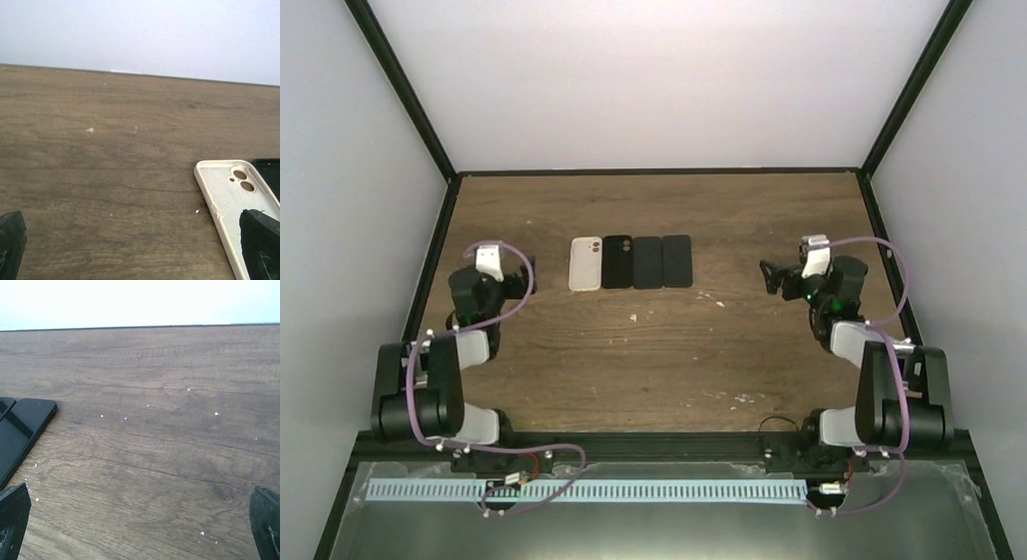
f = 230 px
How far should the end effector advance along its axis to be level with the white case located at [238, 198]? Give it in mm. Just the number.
130
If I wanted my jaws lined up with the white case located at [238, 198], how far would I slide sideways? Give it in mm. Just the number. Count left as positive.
-119
